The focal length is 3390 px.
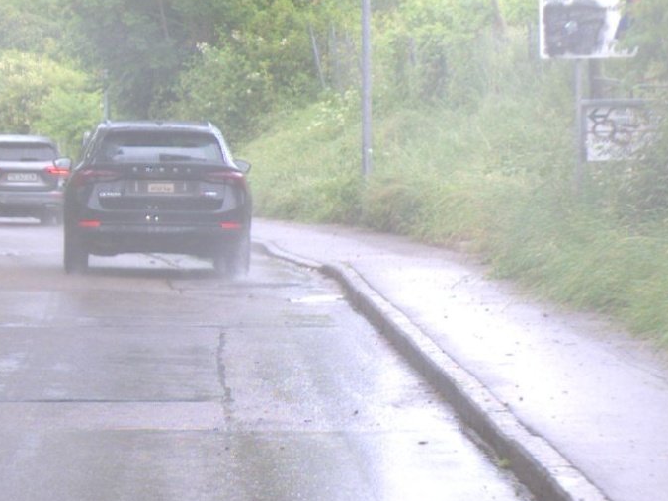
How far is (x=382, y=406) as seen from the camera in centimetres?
1822

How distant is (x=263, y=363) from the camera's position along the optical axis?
21196 millimetres

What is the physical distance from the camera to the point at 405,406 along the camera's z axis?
18.2 meters

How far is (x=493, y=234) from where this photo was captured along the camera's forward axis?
32.1m

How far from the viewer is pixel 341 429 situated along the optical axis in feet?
55.7

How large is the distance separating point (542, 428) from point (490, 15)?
42.2 meters

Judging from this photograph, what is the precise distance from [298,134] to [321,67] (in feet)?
14.6

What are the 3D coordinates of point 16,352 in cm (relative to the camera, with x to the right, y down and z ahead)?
(-202, 65, 2152)

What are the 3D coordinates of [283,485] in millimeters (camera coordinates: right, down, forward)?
(-215, 984, 14312)

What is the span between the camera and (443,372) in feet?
65.8

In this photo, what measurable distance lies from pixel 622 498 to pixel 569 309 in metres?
11.1

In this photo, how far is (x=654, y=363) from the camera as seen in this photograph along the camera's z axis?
733 inches

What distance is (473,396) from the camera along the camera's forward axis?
18.5 metres

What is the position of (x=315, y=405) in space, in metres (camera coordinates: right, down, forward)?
(-0.09, 0.81, 17.86)

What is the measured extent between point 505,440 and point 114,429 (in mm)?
2026

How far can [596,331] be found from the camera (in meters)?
21.4
